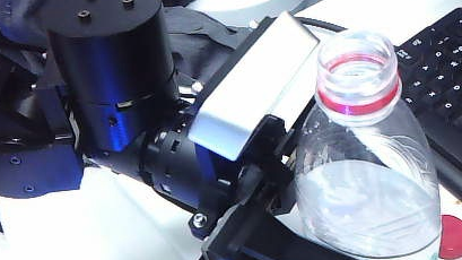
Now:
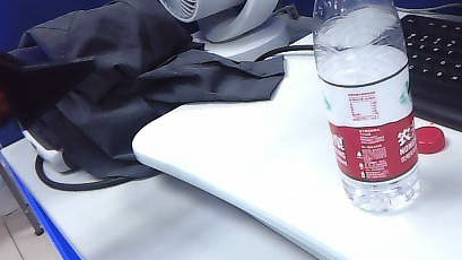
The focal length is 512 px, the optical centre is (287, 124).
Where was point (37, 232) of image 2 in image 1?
hidden
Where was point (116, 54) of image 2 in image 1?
hidden
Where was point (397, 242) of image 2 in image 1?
out of view
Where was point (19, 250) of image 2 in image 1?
hidden
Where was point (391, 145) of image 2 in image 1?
out of view
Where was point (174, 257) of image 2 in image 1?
out of view
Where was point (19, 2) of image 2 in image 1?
out of view
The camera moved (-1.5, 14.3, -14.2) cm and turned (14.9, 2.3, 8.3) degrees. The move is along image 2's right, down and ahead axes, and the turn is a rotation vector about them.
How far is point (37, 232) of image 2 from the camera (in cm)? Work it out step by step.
Same point in image 1: hidden, so can't triangulate
Depth by eye ~ 190.2 cm
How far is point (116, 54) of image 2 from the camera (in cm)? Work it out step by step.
Same point in image 1: hidden, so can't triangulate
Depth by eye ~ 66.6 cm
